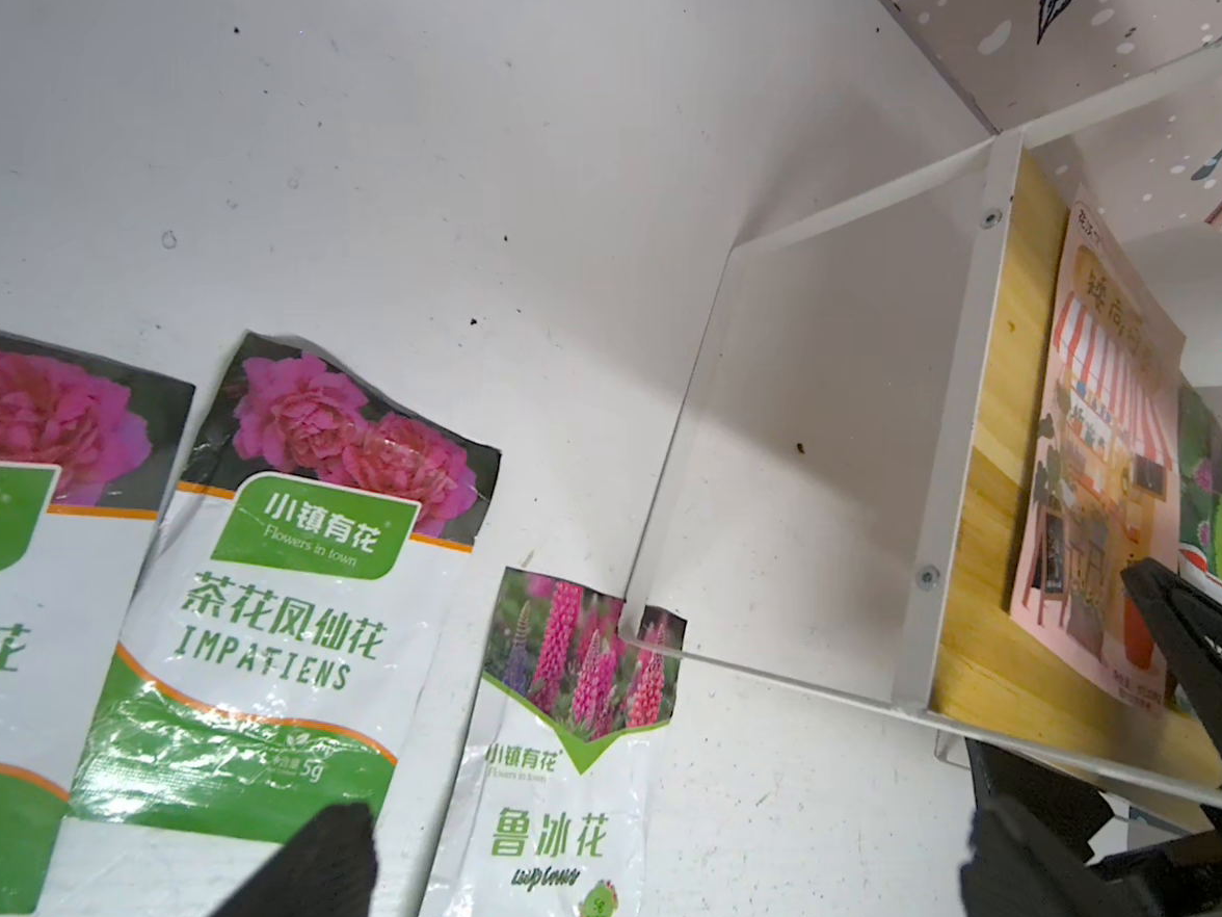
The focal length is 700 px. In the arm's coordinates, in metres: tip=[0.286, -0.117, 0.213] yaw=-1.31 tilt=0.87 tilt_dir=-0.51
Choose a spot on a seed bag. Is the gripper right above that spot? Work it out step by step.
Seed bag: pixel (1097, 493)
Going straight down, the gripper lands at: (315, 637)
Error right in the picture ≈ 0.239 m
Error up in the picture ≈ 0.047 m
Picture right, in the arm's axes = (cos(yaw), sin(yaw)) = (cos(-1.31), sin(-1.31)) = (0.258, -0.966)
Picture up, in the arm's axes = (-sin(yaw), cos(yaw)) = (0.966, 0.258)
Move = error right · picture right + error up · picture up = 0.239 · (0.258, -0.966) + 0.047 · (0.966, 0.258) = (0.107, -0.219) m
Target = tip + move = (0.286, -0.117) + (0.107, -0.219) = (0.393, -0.336) m
Distance to move = √(0.107² + (-0.219)²) = 0.244 m
Lined up (within 0.02 m)? 0.244 ≥ 0.02, so no
